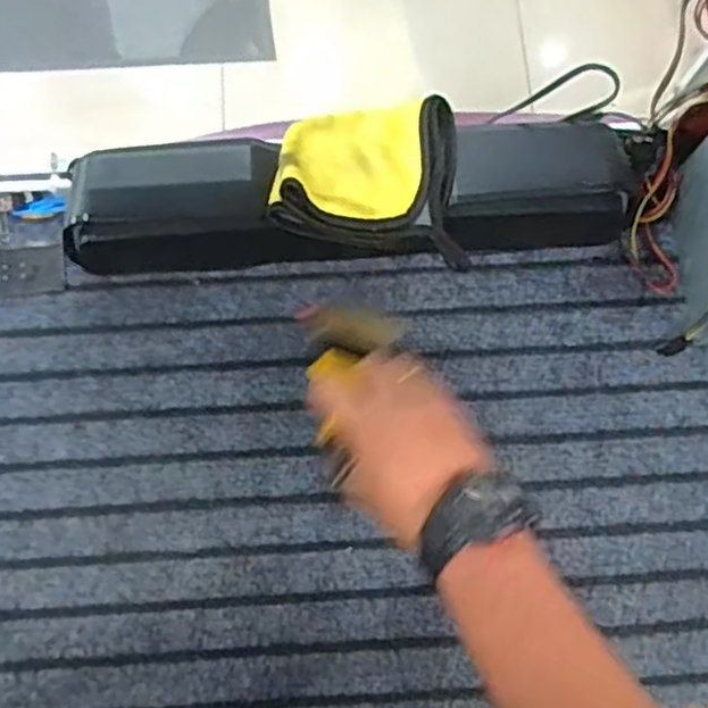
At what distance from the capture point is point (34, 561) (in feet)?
1.875

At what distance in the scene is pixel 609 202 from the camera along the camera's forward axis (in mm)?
568

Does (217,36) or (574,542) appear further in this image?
(574,542)

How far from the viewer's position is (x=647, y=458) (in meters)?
0.595

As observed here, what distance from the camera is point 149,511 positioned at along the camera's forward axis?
582 millimetres

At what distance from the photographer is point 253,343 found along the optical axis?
61.0 centimetres

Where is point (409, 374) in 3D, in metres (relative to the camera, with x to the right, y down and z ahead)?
(0.036, 0.013, 0.500)

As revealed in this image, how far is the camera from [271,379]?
603 mm

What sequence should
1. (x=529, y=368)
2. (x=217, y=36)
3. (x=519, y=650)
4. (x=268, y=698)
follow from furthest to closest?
(x=529, y=368) > (x=268, y=698) > (x=217, y=36) > (x=519, y=650)

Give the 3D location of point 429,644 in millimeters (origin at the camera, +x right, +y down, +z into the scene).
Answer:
(55, 212, 563)

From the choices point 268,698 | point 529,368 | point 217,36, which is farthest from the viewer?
point 529,368

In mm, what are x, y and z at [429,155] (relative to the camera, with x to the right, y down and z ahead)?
(53, -141, 545)

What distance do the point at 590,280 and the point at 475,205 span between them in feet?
0.425

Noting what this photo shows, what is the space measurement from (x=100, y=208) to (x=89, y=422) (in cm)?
16.5

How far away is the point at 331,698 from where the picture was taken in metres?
0.552

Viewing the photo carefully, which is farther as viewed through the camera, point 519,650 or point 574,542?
point 574,542

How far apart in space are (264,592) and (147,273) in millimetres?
269

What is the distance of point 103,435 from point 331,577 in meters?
0.206

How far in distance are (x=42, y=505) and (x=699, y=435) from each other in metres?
0.508

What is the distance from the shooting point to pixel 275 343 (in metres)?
0.611

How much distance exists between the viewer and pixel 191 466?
58.9 centimetres

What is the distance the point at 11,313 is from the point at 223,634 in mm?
303

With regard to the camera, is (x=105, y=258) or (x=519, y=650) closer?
(x=519, y=650)
